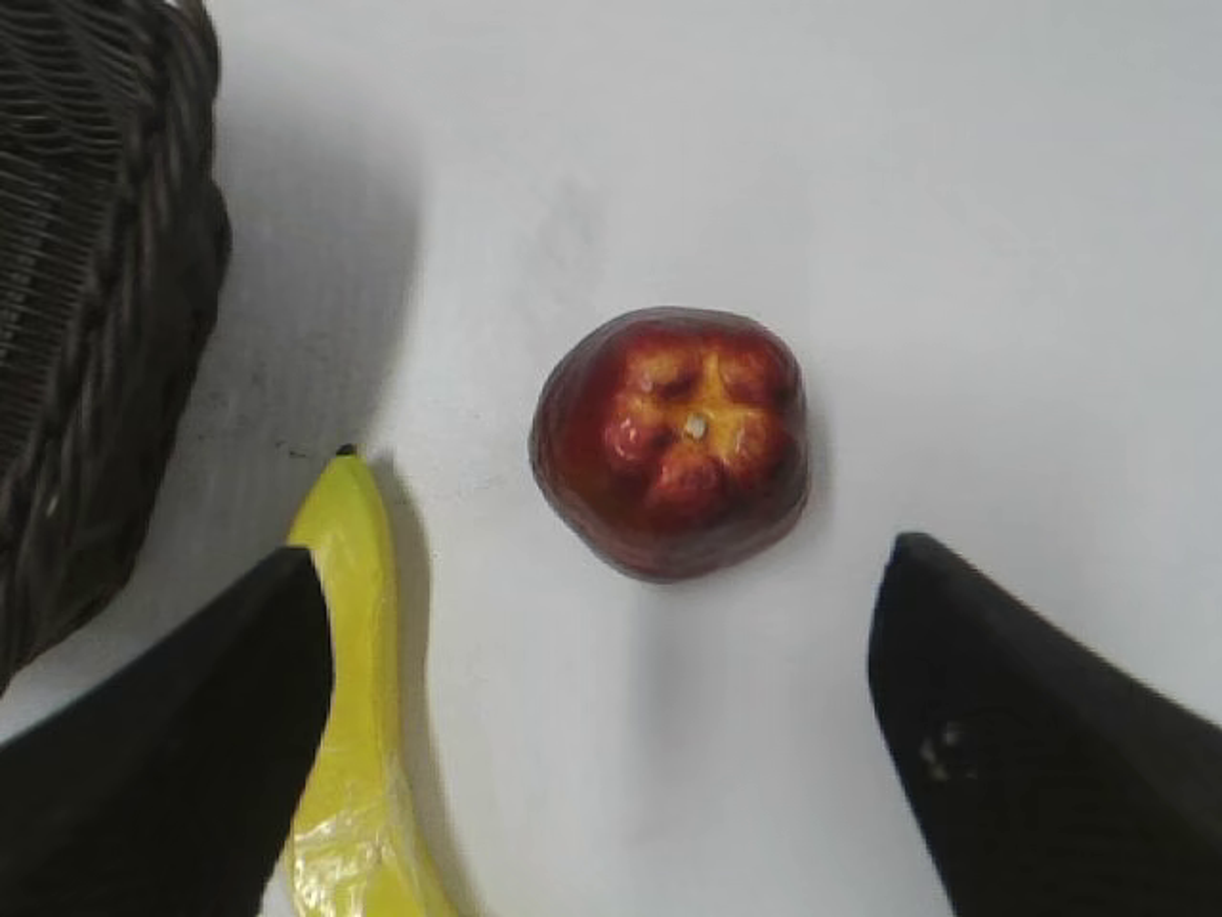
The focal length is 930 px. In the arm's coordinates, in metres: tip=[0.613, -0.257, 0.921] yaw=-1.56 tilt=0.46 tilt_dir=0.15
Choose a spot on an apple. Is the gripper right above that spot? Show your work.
Apple: pixel (671, 442)
Going straight down, the gripper lands at: (626, 550)
Offset right in the picture ≈ 0.010 m
Offset up in the picture ≈ 0.024 m
Picture right, in the arm's axes = (cos(yaw), sin(yaw)) = (cos(-1.56), sin(-1.56)) = (0.011, -1.000)
Picture up, in the arm's axes = (-sin(yaw), cos(yaw)) = (1.000, 0.011)
Move = offset right × picture right + offset up × picture up = 0.010 × (0.011, -1.000) + 0.024 × (1.000, 0.011) = (0.024, -0.010) m
New position = tip + move = (0.613, -0.257) + (0.024, -0.010) = (0.637, -0.267) m
Distance to move = √(0.024² + (-0.010)²) = 0.026 m
Lined up (within 0.02 m)? 0.026 ≥ 0.02, so no
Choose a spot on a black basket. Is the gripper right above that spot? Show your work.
Black basket: pixel (86, 304)
Going straight down, the gripper lands at: (626, 550)
Offset right in the picture ≈ -0.093 m
Offset up in the picture ≈ 0.049 m
Picture right, in the arm's axes = (cos(yaw), sin(yaw)) = (cos(-1.56), sin(-1.56)) = (0.011, -1.000)
Picture up, in the arm's axes = (-sin(yaw), cos(yaw)) = (1.000, 0.011)
Move = offset right × picture right + offset up × picture up = -0.093 × (0.011, -1.000) + 0.049 × (1.000, 0.011) = (0.048, 0.094) m
New position = tip + move = (0.613, -0.257) + (0.048, 0.094) = (0.661, -0.163) m
Distance to move = √(0.048² + 0.094²) = 0.106 m
Lined up (within 0.02 m)? 0.106 ≥ 0.02, so no
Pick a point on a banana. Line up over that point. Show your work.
Banana: pixel (361, 709)
Going straight down, the gripper lands at: (626, 550)
Offset right in the picture ≈ -0.066 m
Offset up in the picture ≈ -0.041 m
Picture right, in the arm's axes = (cos(yaw), sin(yaw)) = (cos(-1.56), sin(-1.56)) = (0.011, -1.000)
Picture up, in the arm's axes = (-sin(yaw), cos(yaw)) = (1.000, 0.011)
Move = offset right × picture right + offset up × picture up = -0.066 × (0.011, -1.000) + (-0.041) × (1.000, 0.011) = (-0.042, 0.066) m
New position = tip + move = (0.613, -0.257) + (-0.042, 0.066) = (0.571, -0.191) m
Distance to move = √((-0.042)² + 0.066²) = 0.078 m
Lined up before moving (within 0.02 m)? 0.078 ≥ 0.02, so no
